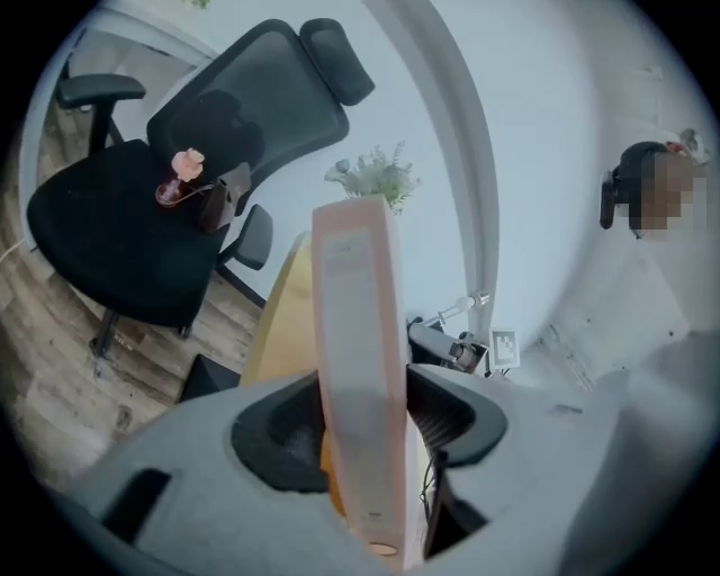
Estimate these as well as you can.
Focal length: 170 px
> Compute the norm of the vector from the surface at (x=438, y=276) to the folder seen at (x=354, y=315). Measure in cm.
112.4
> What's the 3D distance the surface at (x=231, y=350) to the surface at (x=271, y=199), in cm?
73.3
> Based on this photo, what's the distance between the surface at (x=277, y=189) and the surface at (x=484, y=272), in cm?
138.2
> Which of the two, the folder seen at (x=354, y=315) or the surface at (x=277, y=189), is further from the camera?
surface at (x=277, y=189)
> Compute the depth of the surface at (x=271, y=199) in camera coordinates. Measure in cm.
63.4
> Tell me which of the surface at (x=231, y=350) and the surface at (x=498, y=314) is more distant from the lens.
surface at (x=498, y=314)
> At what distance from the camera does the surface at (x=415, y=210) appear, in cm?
78.2
